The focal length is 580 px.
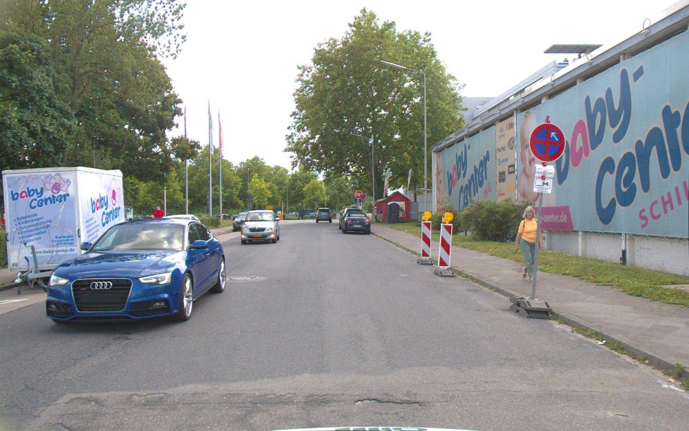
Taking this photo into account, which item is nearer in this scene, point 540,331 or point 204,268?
point 540,331

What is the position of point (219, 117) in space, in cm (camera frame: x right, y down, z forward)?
(-1451, -991, 6419)

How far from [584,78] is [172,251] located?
21168 millimetres

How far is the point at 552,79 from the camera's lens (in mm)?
26760

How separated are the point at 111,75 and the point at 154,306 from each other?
3240cm

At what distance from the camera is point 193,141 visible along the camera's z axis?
54.4m

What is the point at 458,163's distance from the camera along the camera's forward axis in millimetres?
45591

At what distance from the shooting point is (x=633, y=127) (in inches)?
798

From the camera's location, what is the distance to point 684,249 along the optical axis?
18138mm

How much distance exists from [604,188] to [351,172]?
4746cm

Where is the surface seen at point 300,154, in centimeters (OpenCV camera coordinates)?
(-580, -631, 6753)

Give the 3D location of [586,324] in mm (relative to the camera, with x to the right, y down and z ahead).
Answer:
(3254, 1476, 7978)

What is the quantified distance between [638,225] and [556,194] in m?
6.97

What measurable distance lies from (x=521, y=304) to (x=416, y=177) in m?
57.2

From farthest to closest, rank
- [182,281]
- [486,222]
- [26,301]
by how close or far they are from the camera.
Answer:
[486,222], [26,301], [182,281]

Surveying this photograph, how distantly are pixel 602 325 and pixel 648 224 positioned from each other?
13.7m

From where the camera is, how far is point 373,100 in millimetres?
59889

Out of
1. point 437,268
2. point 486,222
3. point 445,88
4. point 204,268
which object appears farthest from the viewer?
point 445,88

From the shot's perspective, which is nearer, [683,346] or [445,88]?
[683,346]

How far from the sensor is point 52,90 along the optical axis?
31237 millimetres

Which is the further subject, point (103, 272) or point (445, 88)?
point (445, 88)

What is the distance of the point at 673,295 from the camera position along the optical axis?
32.2 feet

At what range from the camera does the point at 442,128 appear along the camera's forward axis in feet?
197
